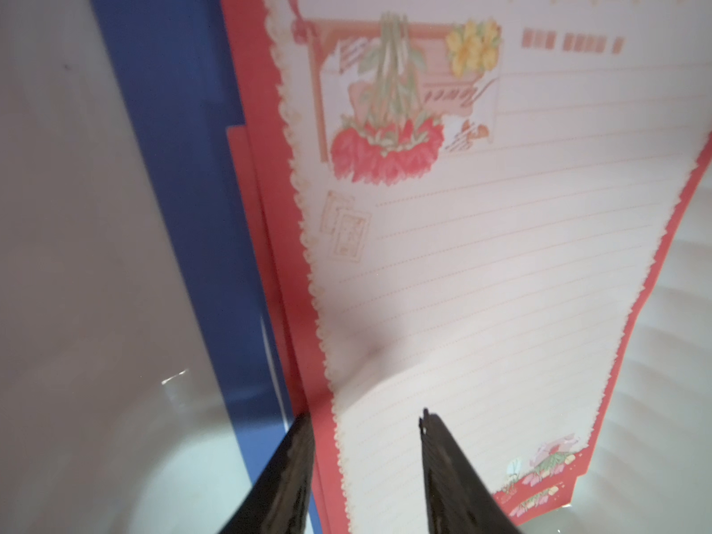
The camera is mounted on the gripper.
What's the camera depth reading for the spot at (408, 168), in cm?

7.9 centimeters from the camera.

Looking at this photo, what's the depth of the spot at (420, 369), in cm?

That's 11.4 centimeters.

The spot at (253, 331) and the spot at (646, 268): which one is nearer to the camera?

The spot at (253, 331).

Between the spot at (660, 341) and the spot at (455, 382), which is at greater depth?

The spot at (660, 341) is farther.

